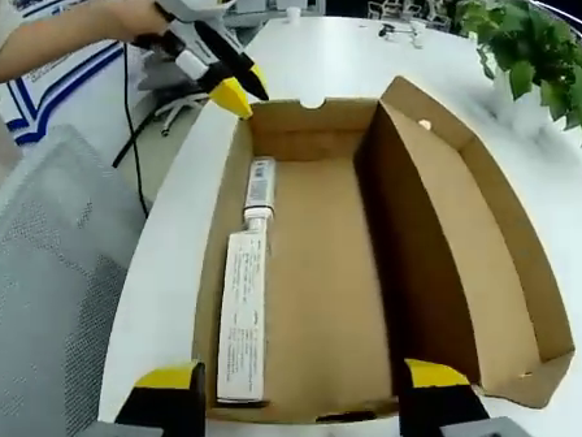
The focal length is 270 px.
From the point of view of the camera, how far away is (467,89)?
53.9cm

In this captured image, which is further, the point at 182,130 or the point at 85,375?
the point at 182,130

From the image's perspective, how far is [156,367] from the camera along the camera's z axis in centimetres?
19.3

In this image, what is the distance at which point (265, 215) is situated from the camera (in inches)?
10.10

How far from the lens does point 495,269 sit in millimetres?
183

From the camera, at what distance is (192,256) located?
0.874 feet

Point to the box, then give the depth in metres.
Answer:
(326,289), 0.232 metres

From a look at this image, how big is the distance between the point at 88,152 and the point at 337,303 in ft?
1.034

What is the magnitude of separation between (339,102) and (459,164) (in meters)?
0.168

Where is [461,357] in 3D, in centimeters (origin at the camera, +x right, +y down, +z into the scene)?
(9.9, 7.8, 12.0)

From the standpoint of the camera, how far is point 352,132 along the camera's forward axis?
31.0 centimetres

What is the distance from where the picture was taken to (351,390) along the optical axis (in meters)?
0.174

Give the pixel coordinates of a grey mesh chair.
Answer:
(27,328)

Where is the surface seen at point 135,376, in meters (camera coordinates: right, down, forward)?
(-0.143, 0.137, 0.187)

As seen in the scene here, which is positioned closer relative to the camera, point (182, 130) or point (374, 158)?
point (374, 158)

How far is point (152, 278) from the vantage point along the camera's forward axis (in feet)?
0.827

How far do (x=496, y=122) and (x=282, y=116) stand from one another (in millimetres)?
470

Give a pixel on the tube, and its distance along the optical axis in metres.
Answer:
(259, 186), 0.280 metres

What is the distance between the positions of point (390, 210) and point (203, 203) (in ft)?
0.685

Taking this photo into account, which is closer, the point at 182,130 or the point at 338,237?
the point at 338,237
